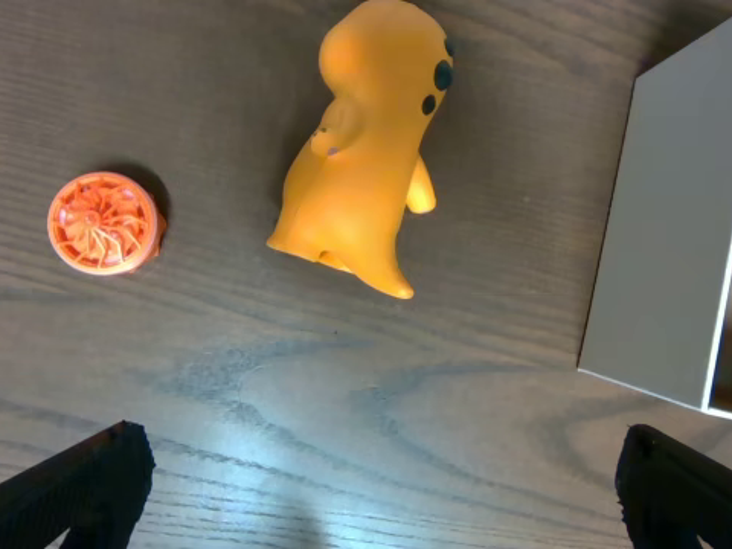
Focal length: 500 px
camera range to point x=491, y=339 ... 29.4 cm
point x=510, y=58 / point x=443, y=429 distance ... 22.6 cm
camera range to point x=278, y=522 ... 28.1 cm
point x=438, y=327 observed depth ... 29.1 cm
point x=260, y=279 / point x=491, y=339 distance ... 14.0 cm
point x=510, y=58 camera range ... 29.7 cm
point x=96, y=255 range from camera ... 24.9 cm
